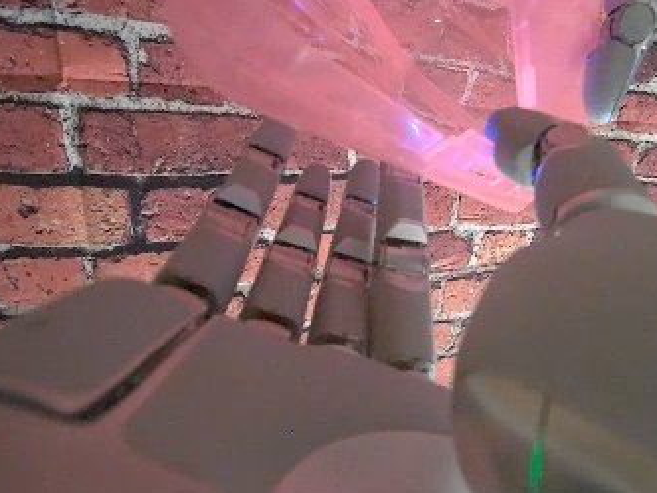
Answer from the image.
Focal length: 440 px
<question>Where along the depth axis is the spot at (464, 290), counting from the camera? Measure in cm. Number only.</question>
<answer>63.4</answer>
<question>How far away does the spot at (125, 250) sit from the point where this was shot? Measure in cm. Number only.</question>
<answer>49.9</answer>
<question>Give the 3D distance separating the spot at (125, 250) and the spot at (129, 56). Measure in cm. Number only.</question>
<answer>17.8</answer>
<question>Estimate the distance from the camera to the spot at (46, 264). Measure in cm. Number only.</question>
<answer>49.5</answer>
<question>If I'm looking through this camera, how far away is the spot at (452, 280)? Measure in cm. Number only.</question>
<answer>62.3</answer>
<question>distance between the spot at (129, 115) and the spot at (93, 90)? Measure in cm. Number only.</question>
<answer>3.4</answer>
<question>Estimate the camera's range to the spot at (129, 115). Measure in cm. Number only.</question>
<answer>46.6</answer>
